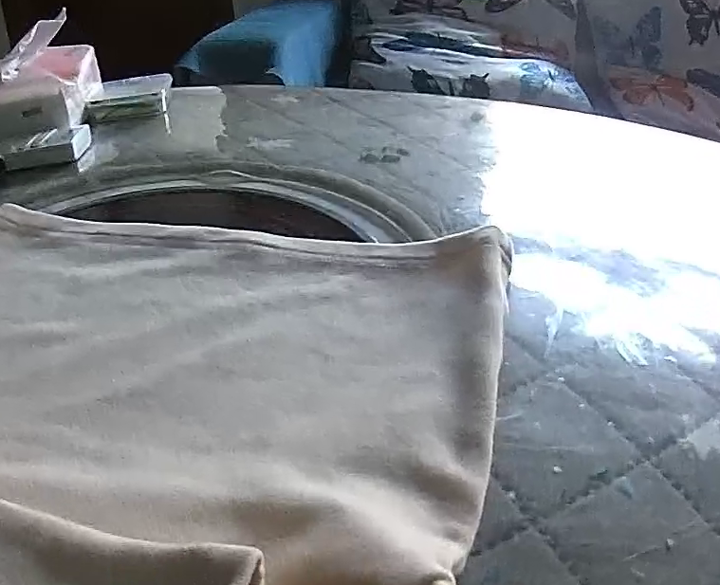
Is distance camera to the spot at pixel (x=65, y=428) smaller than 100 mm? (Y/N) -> N
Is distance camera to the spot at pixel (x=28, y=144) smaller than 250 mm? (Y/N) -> N
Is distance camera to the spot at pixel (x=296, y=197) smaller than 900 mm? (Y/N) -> Y
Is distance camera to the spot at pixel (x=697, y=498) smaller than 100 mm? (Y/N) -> N
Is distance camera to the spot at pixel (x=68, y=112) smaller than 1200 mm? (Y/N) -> Y
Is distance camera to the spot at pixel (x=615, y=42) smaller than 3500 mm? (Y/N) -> Y
